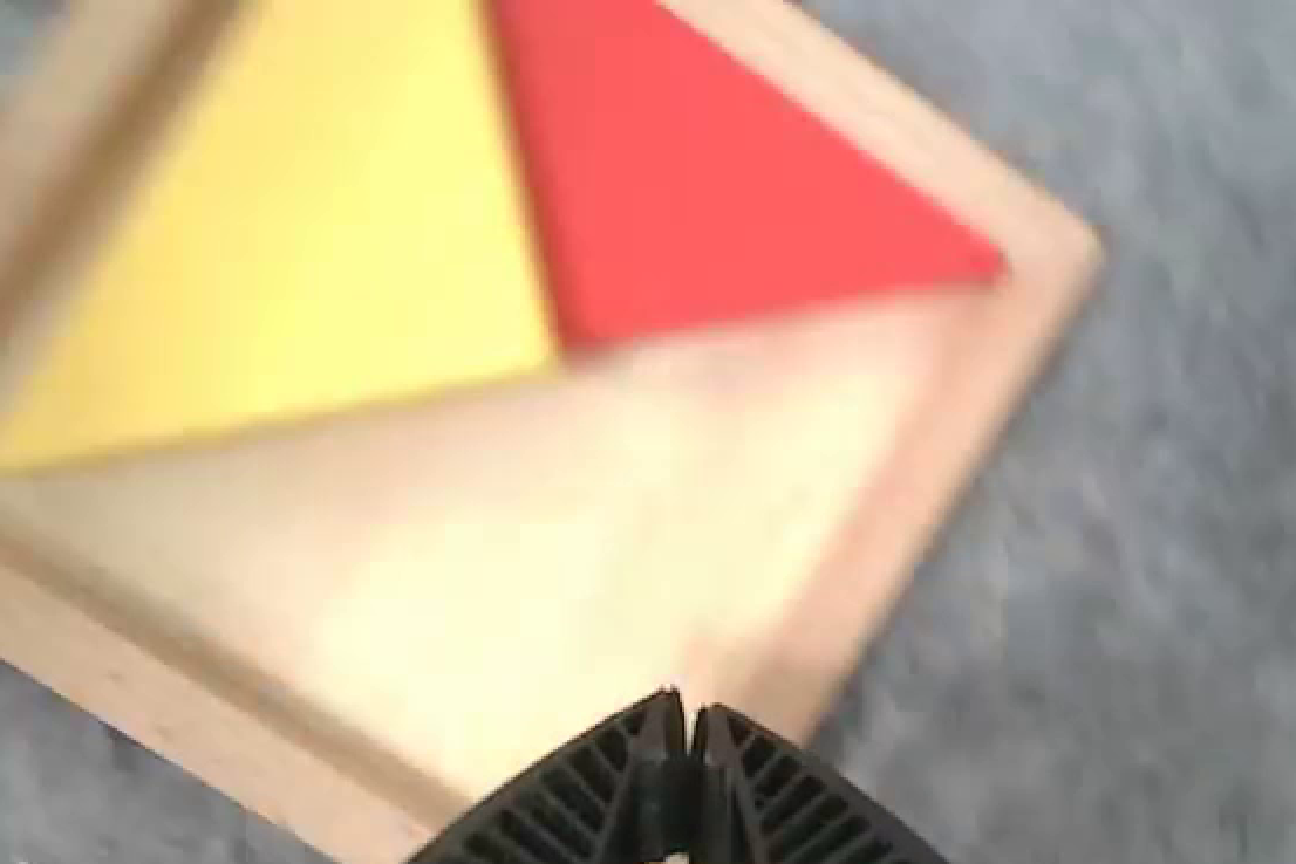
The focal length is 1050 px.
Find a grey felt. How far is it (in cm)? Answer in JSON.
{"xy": [1175, 691], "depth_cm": 15.4}
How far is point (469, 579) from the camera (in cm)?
14.0
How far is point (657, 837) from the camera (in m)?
0.113
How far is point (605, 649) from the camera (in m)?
0.143
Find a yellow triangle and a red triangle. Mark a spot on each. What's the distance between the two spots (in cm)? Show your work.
Yellow triangle: pixel (319, 251), depth ≈ 13.3 cm
Red triangle: pixel (694, 200), depth ≈ 13.5 cm
Offset in the image plane ≈ 4.7 cm
Depth offset = 13.5 - 13.3 = 0.2 cm
Straight-line distance = sqrt(offset in the image plane^2 + depth offset^2) = sqrt(4.7^2 + 0.2^2) = 4.7 cm
